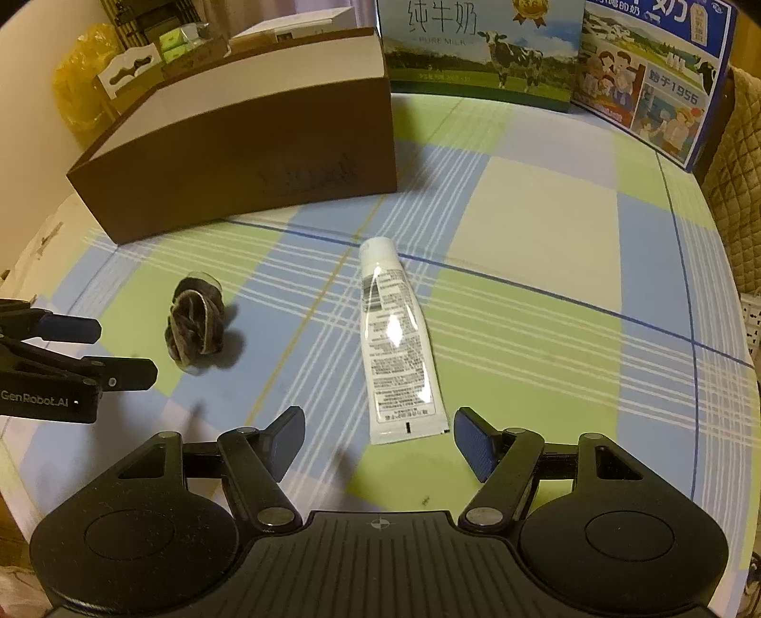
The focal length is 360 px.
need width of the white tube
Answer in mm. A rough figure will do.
about 42 mm
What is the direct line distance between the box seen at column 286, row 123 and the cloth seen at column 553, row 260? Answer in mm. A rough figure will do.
about 242 mm
